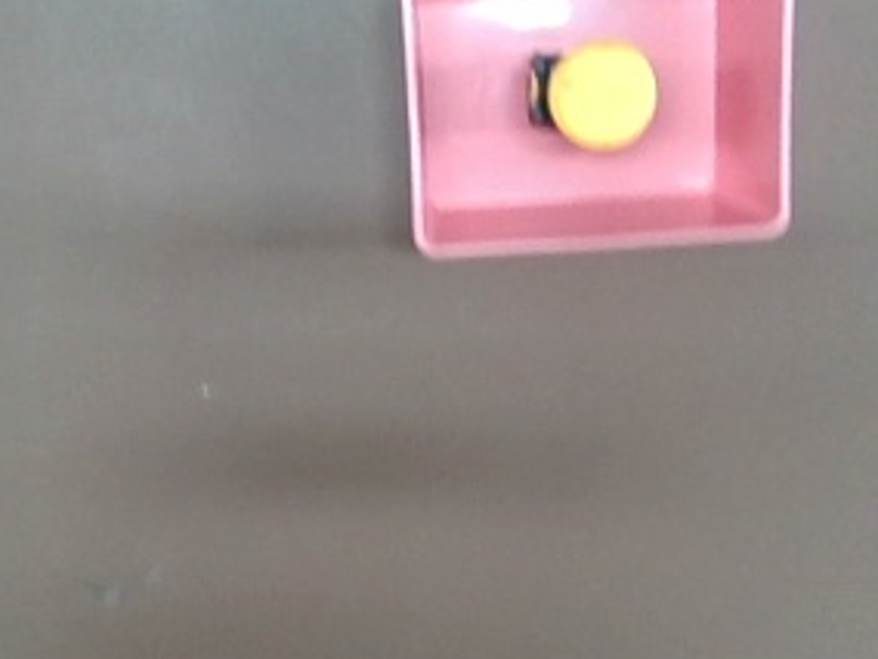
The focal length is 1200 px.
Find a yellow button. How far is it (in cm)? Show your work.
Location: (601, 94)
Endpoints: (601, 41), (601, 150)
Size in pixels = 150 - 41 = 109 px
Real size ≈ 3.9 cm
Depth = focal length · real size / size in pixels = 1200 · 3.9 / 109 = 42.9 cm
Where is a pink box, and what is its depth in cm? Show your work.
Location: (499, 184)
Endpoints: (410, 109), (790, 87)
Size in pixels = √((790 - 410)² + (109 - 87)²) = 381 px
Real size ≈ 15.3 cm
Depth = focal length · real size / size in pixels = 1200 · 15.3 / 381 = 48.2 cm
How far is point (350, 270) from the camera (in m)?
0.54
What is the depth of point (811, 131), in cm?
52.2
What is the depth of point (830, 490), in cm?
56.1
